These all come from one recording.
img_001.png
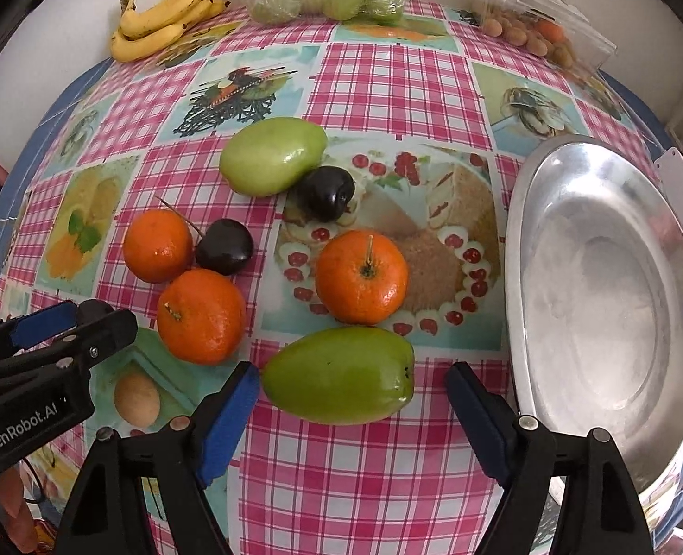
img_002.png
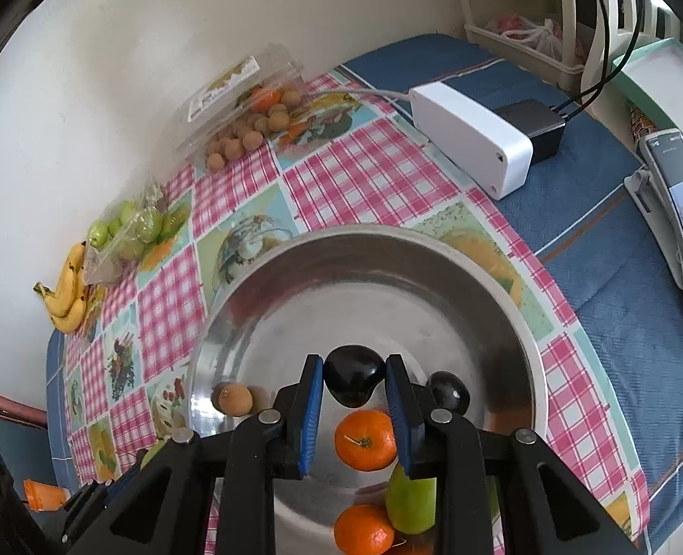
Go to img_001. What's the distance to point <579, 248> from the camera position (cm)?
13.0 cm
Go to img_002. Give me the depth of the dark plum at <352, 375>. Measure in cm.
11.4 cm
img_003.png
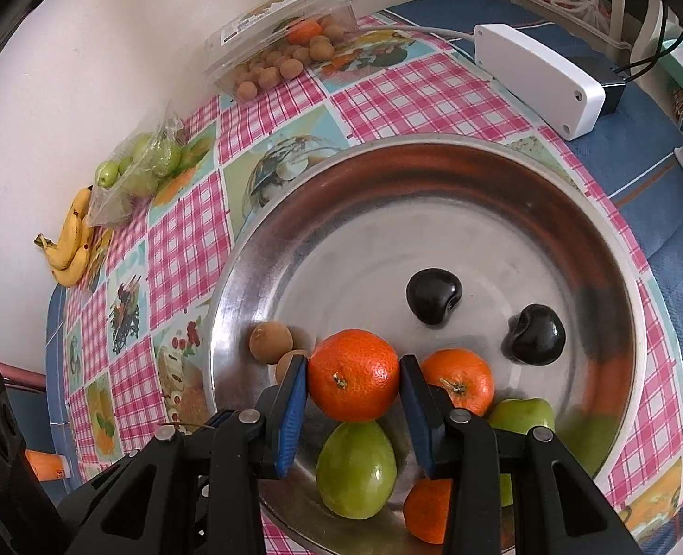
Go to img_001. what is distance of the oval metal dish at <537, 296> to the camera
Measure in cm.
12.3 cm
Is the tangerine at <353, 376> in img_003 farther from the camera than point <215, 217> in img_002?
no
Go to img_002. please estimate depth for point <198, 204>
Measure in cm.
32.7 cm
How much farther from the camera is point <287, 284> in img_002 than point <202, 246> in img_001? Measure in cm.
8.7 cm
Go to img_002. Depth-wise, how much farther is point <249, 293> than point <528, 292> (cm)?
4.9 cm
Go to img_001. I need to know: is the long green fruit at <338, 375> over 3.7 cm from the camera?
yes
